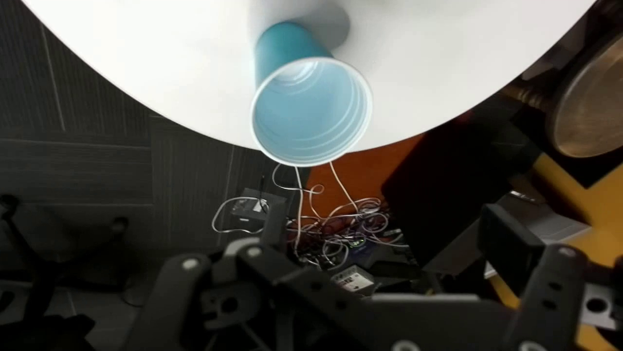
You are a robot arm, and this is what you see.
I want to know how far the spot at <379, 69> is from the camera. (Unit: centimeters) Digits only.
38.7
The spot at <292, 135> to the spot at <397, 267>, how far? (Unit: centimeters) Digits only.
197.9
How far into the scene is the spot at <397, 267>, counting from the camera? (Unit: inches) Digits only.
84.7
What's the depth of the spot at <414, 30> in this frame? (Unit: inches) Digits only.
14.4
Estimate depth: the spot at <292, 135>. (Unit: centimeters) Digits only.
33.4
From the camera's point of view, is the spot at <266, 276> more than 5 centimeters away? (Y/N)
Y.
